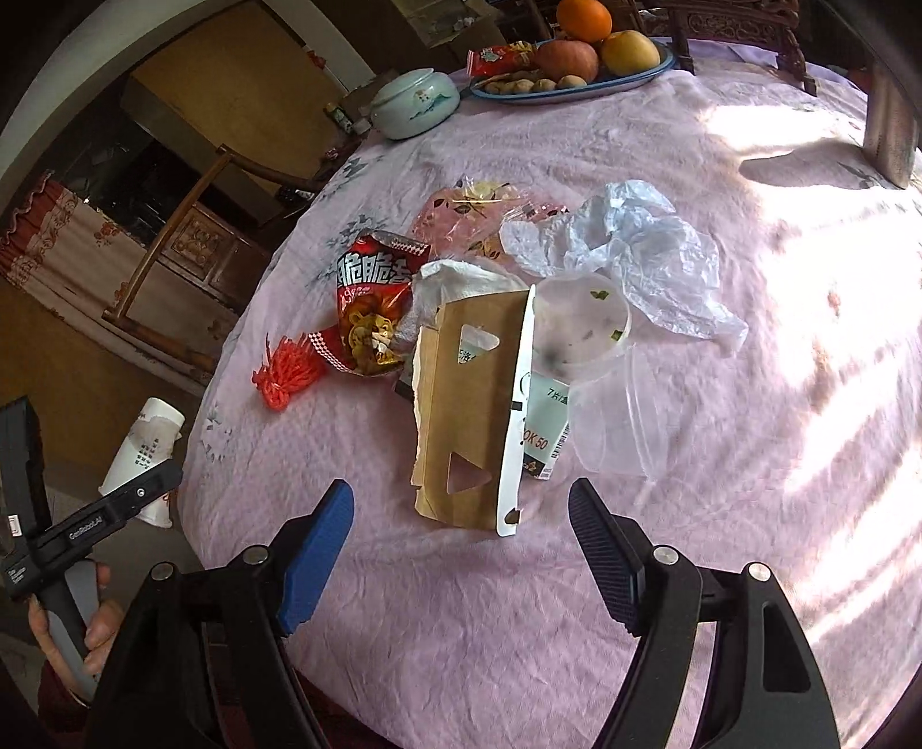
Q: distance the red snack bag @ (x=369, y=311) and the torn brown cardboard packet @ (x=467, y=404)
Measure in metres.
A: About 0.09 metres
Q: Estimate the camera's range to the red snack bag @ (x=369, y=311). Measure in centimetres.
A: About 22 centimetres
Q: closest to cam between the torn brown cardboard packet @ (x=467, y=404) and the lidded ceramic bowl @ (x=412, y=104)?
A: The torn brown cardboard packet
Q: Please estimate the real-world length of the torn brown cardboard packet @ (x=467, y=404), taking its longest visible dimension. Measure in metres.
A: About 0.12 metres
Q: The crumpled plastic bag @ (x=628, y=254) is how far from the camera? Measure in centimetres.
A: About 17 centimetres
